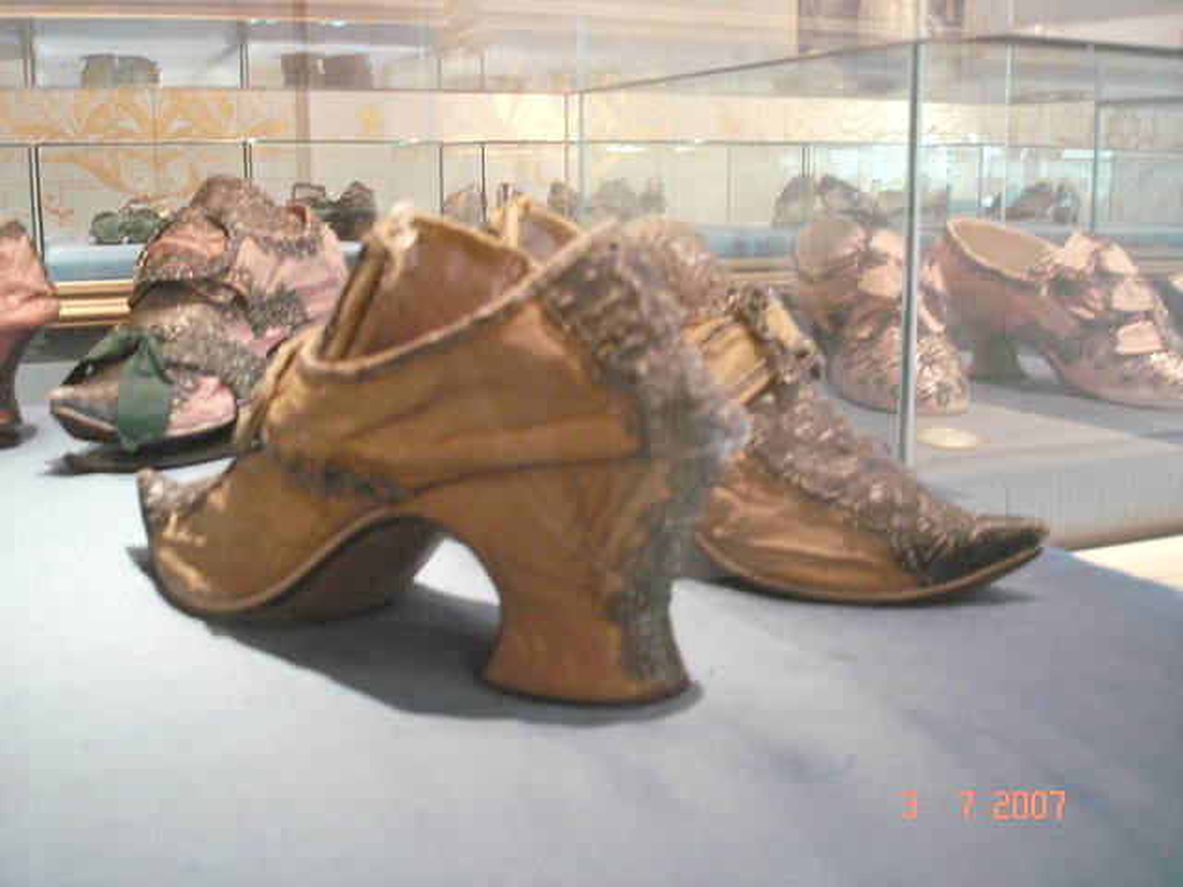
depth to the pink brocade shoe @ column 202, row 324 = 107.5 cm
lens-to-green fabric bow on shoe @ column 134, row 385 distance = 104.3 cm
lens-to-shoe heel @ column 577, row 577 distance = 66.6 cm
estimated 3D distance, the pink brocade shoe @ column 202, row 324 to the shoe heel @ column 577, row 577 = 47.4 cm
